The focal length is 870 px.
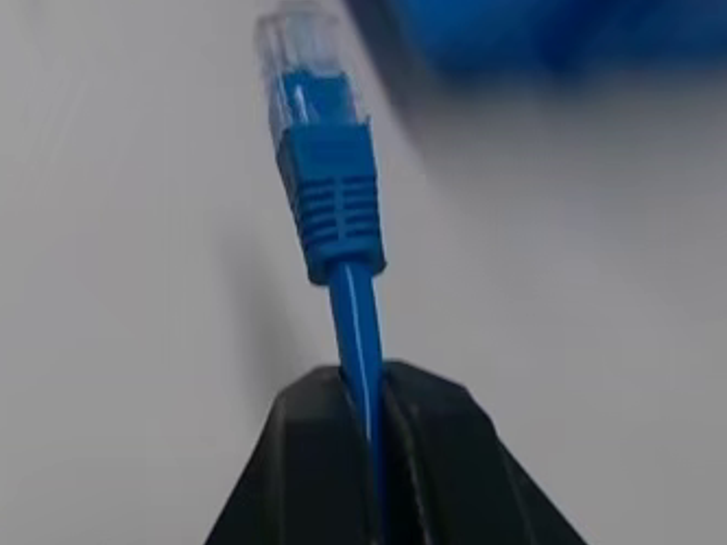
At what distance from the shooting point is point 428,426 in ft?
0.252

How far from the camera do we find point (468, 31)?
0.202 meters

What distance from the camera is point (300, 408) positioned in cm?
7.9

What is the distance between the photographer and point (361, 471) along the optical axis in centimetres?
7.1

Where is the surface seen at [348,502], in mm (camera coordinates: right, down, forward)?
(-1, 18, 68)

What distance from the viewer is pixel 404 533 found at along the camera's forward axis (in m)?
0.072

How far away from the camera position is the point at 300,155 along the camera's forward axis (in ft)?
0.360

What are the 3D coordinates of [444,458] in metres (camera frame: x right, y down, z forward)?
(0.007, 0.016, 0.073)

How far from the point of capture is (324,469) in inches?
2.79

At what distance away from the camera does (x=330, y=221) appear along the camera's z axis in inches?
4.21

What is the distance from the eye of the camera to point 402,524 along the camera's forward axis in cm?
7.3

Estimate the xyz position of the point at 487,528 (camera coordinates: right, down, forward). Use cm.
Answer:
(0.9, 2.0, 6.6)

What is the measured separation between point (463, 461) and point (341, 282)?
3.5 cm
